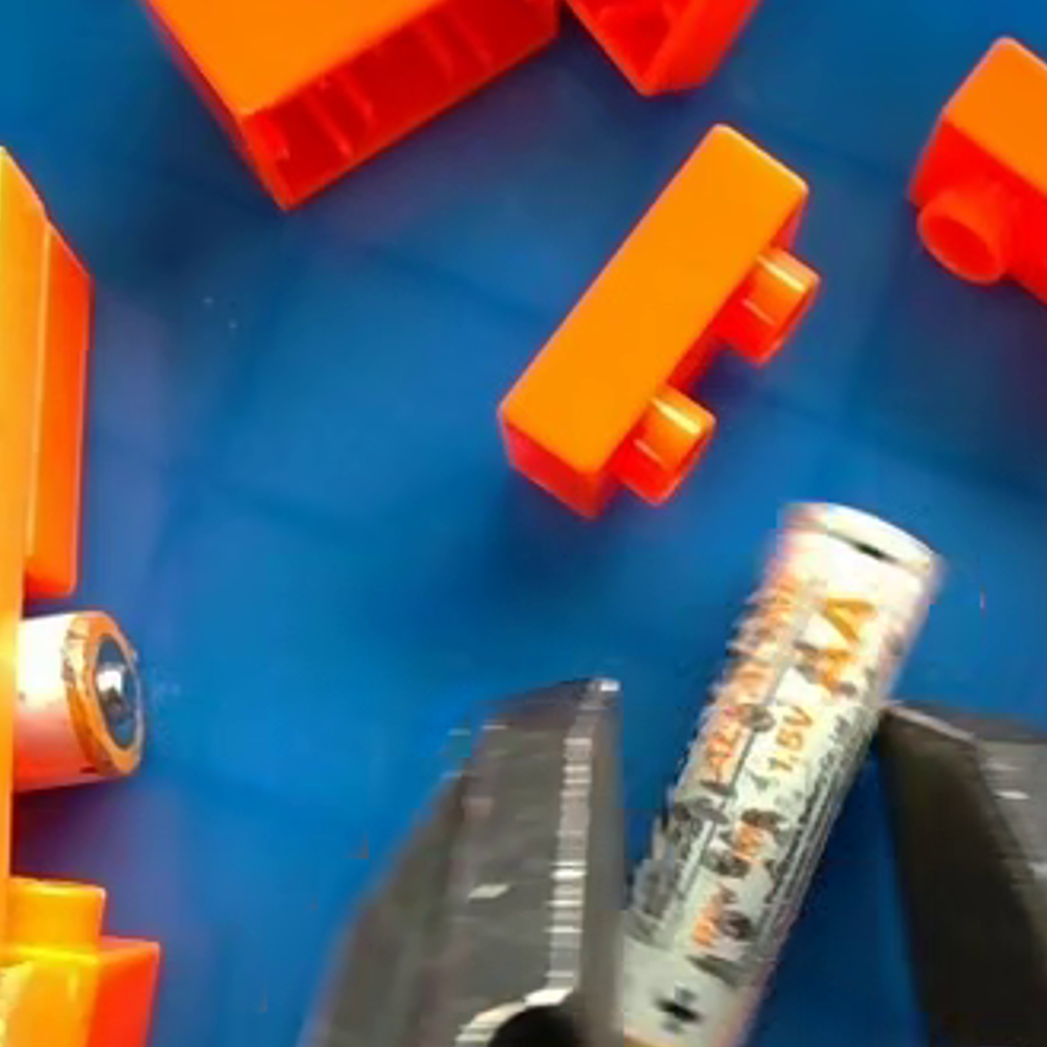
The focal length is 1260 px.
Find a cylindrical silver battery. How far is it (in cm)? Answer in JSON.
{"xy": [778, 778], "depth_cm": 10.4}
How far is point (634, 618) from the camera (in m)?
0.118
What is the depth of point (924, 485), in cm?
12.2
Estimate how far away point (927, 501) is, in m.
0.121
